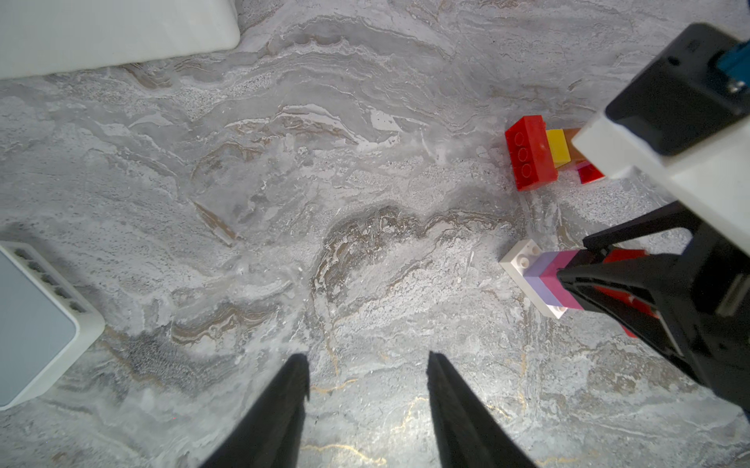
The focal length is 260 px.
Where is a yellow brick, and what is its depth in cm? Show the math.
Pixel: (556, 137)
Opposite edges: (553, 129), (563, 164)
Apparent size = √((563 − 553)² + (164 − 129)²) = 36 px
True size ≈ 3.4 cm
Depth = focal length × true size / apparent size = 260 × 3.4 / 36 = 24.6 cm
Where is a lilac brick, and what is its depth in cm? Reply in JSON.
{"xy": [545, 259], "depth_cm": 23.8}
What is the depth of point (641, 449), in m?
0.24
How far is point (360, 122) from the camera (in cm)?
26.9
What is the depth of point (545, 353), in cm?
25.0
